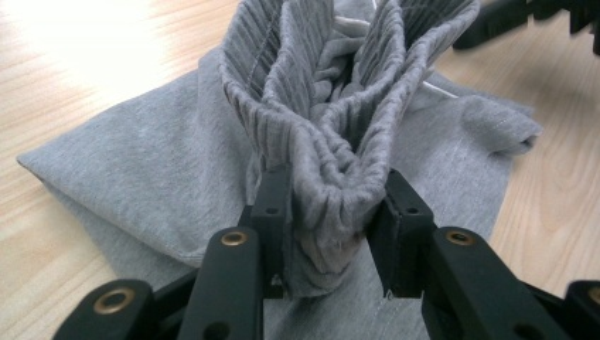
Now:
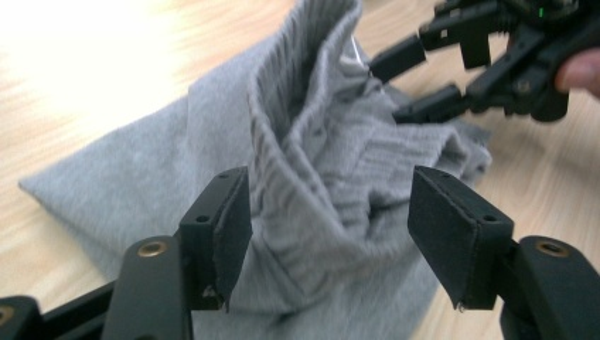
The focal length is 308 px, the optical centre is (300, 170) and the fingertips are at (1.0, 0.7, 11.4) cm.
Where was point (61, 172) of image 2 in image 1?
[61, 145]
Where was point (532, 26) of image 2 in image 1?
out of view
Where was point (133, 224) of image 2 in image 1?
[136, 199]
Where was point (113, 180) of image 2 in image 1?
[117, 155]
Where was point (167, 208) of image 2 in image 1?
[176, 186]
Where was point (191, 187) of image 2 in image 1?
[203, 165]
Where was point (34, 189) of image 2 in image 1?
[33, 162]
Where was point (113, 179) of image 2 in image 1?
[117, 153]
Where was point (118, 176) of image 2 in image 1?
[122, 151]
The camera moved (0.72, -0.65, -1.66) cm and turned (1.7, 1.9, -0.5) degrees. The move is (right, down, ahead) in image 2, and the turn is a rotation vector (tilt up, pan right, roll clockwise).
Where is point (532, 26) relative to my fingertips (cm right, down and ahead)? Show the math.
Same point in image 1: out of view, so can't triangulate
Estimated depth ≈ 17.8 cm
Right of the camera ≈ 13.6 cm
Down from the camera ≈ -8.4 cm
From the fingertips = (right, down, depth) − fingertips = (13.6, -8.4, 17.8) − (1.0, 0.7, 11.4) = (12.6, -9.1, 6.4) cm
Between the fingers? no
